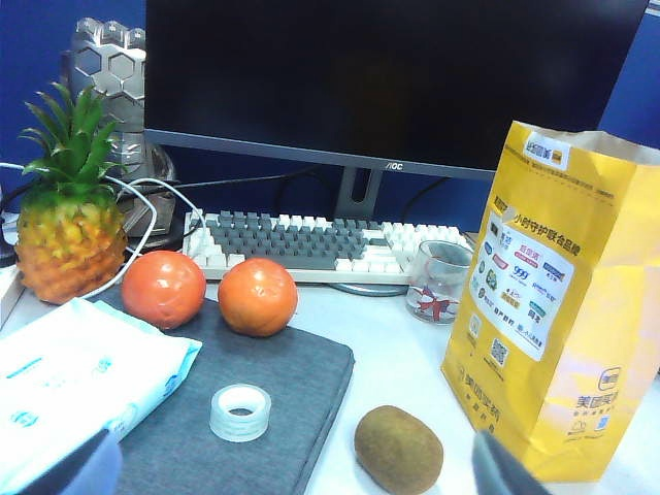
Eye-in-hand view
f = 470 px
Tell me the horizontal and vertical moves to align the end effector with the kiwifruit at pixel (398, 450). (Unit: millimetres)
right by 53, down by 228
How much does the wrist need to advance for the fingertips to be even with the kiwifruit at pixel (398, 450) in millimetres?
175
